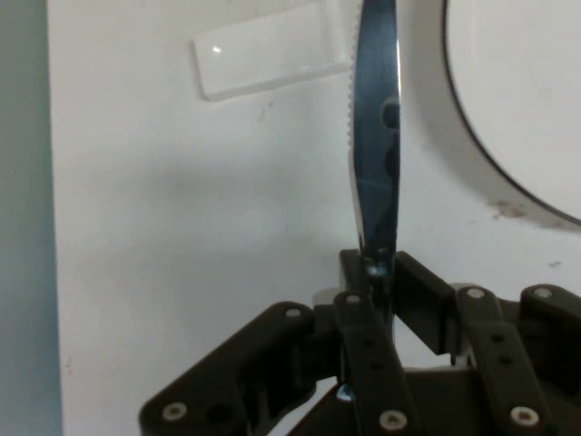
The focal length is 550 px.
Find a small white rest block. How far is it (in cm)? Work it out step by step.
Location: (269, 52)
Opposite edges: (199, 67), (346, 32)
Span in pixels = √((346 − 199)² + (67 − 32)²) = 151 px
True span ≈ 7.3 cm
Distance = focal length × true span ÷ span in pixels = 550 × 7.3 ÷ 151 = 26.6 cm
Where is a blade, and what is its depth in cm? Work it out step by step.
Location: (374, 138)
Opposite edges: (349, 138), (398, 138)
Span in pixels = 398 − 349 = 49 px
True span ≈ 1.5 cm
Distance = focal length × true span ÷ span in pixels = 550 × 1.5 ÷ 49 = 16.8 cm
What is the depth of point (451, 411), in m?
0.10
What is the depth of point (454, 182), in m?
0.27
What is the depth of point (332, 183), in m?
0.28
